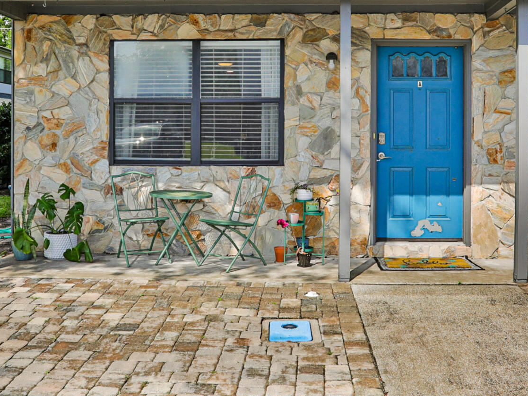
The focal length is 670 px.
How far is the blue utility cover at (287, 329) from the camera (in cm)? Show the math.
Endpoints: (267, 331), (312, 330)
True span ≈ 32.5 cm
Apparent span = sqrt((312 - 267)^2 + (331 - 330)^2) = 45 px
Depth = focal length * true span / apparent span = 670 * 32.5 / 45 = 483.9 cm
